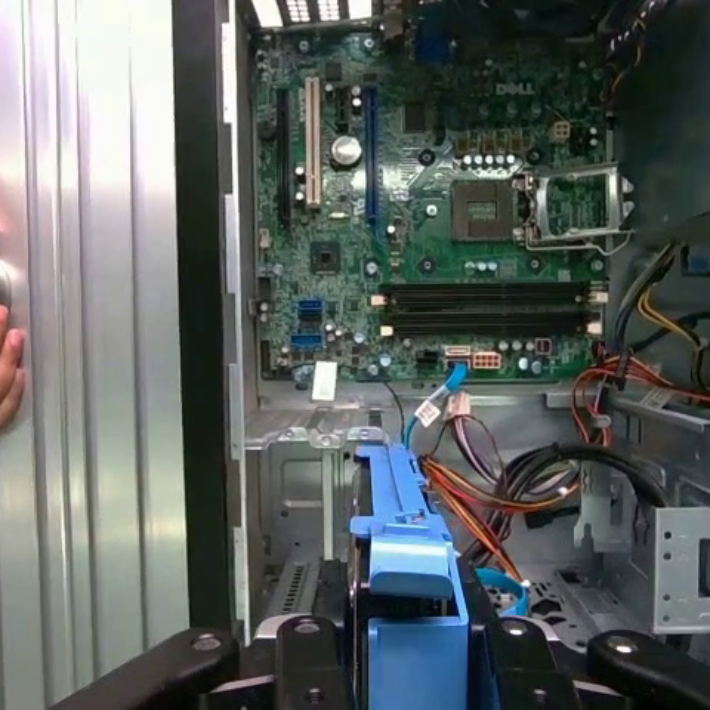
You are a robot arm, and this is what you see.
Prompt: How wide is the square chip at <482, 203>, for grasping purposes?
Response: 1.6 inches

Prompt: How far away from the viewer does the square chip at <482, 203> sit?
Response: 15.9 inches

